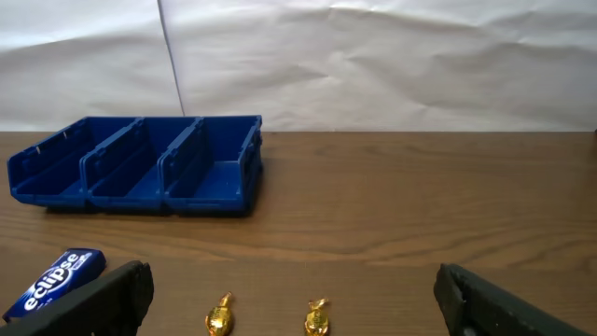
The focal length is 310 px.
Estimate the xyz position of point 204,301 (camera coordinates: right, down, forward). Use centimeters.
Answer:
(-8.7, 12.3, 28.6)

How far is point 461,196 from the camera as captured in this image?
417 millimetres

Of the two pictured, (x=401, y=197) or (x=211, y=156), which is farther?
(x=211, y=156)

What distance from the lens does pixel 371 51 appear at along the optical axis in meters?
0.523

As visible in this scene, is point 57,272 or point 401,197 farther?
point 401,197

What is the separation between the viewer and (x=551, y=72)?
0.522m

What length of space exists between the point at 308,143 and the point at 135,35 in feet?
1.188

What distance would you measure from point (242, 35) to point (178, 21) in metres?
0.111

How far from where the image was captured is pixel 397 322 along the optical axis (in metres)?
0.264

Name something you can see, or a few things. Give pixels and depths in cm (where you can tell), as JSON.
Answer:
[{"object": "gold candies", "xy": [221, 316], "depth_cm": 26.1}, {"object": "blue three-compartment tray", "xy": [215, 198]}]

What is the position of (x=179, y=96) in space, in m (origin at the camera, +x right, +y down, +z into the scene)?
(-0.227, -0.144, 0.590)

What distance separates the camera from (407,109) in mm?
571

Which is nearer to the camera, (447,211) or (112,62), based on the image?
(447,211)

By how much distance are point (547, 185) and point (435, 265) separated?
0.841 feet

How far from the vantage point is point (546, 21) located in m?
0.483

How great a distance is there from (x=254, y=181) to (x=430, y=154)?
1.002 ft

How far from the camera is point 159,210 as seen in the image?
385mm

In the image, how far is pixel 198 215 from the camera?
39.7 cm
